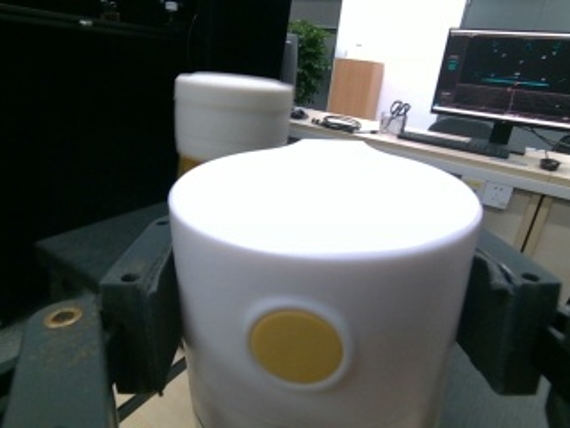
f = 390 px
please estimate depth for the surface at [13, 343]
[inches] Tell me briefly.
That's 47.1 inches.
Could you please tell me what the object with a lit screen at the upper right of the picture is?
A computer monitor
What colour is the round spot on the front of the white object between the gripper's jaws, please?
The round spot is yellow.
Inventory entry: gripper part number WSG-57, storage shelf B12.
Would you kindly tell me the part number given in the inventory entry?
WSG-57
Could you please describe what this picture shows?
A dark gripper holds a white rounded object with a coloured circle on its front, with another white-topped object behind it and a desk with a monitor in the background.
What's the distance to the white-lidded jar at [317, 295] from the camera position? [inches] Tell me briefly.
Looks like 2.3 inches.
